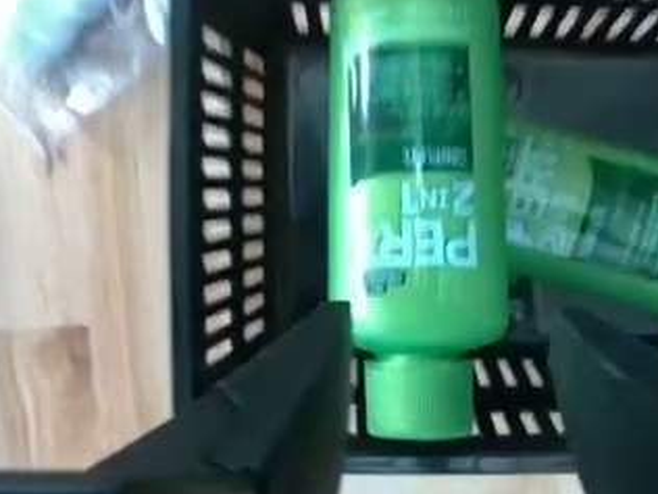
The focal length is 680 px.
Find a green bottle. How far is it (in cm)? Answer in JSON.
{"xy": [417, 255], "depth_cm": 14.1}
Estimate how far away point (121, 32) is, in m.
0.188
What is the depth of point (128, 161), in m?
0.192
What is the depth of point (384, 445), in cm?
14.4
